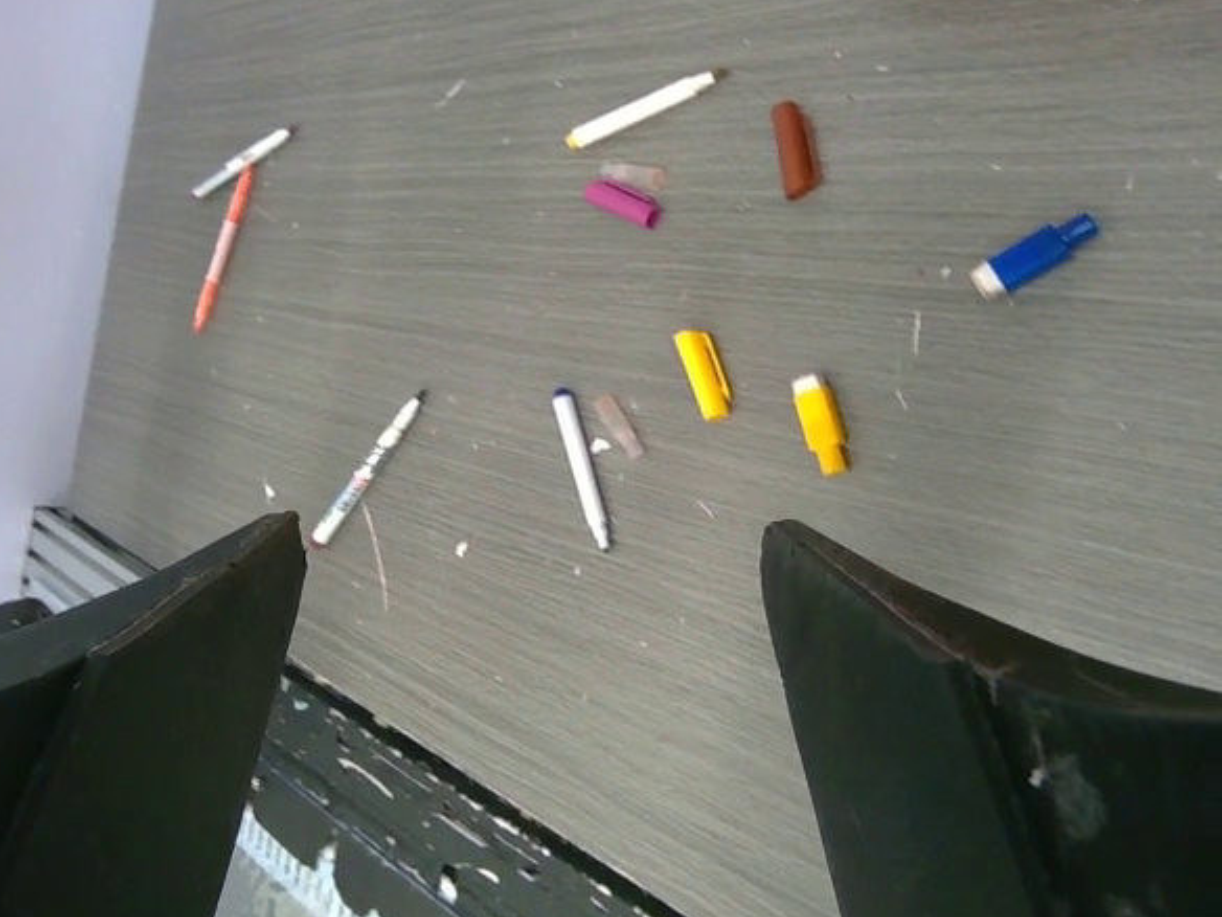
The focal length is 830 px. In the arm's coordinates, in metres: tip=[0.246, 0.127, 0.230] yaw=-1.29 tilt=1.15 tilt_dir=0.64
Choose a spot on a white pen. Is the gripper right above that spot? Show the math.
White pen: pixel (563, 403)
Spot straight below the gripper: (877, 544)
Error right in the image ≈ -0.146 m
Error up in the image ≈ 0.072 m
Image right, in the arm's axes = (cos(yaw), sin(yaw)) = (cos(-1.29), sin(-1.29)) = (0.277, -0.961)
Image up, in the arm's axes = (-sin(yaw), cos(yaw)) = (0.961, 0.277)
Move = error right * image right + error up * image up = -0.146 * (0.277, -0.961) + 0.072 * (0.961, 0.277) = (0.029, 0.160) m
Goal = tip + move = (0.246, 0.127) + (0.029, 0.160) = (0.275, 0.287) m
Length of the move = sqrt(0.029^2 + 0.160^2) = 0.163 m
Lined up (within 0.02 m)? 0.163 >= 0.02, so no
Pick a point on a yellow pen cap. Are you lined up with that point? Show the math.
Yellow pen cap: pixel (693, 344)
Spot straight below the gripper: (877, 544)
Error right in the image ≈ -0.071 m
Error up in the image ≈ 0.089 m
Image right, in the arm's axes = (cos(yaw), sin(yaw)) = (cos(-1.29), sin(-1.29)) = (0.277, -0.961)
Image up, in the arm's axes = (-sin(yaw), cos(yaw)) = (0.961, 0.277)
Move = error right * image right + error up * image up = -0.071 * (0.277, -0.961) + 0.089 * (0.961, 0.277) = (0.066, 0.093) m
Goal = tip + move = (0.246, 0.127) + (0.066, 0.093) = (0.312, 0.220) m
Length of the move = sqrt(0.066^2 + 0.093^2) = 0.114 m
Lined up (within 0.02 m)? 0.114 >= 0.02, so no
